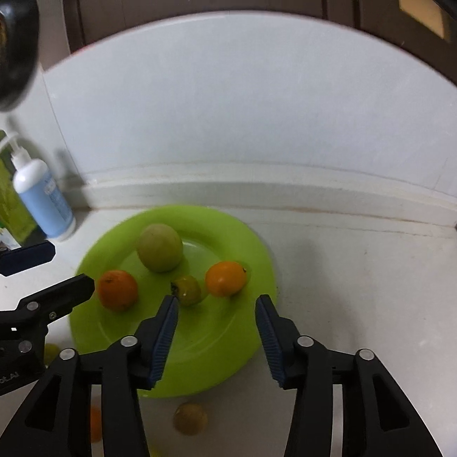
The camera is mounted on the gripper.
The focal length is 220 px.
Q1. Which side edge of the image is the dish soap bottle at [34, 183] not nearer to than the small orange at [226, 278], right or left?
A1. Right

Q2. Suppose a pointer is wrongly resting on the small orange at [226, 278] instead of the dish soap bottle at [34, 183]. To fix it, should it slide right or left in the picture?
A2. Left

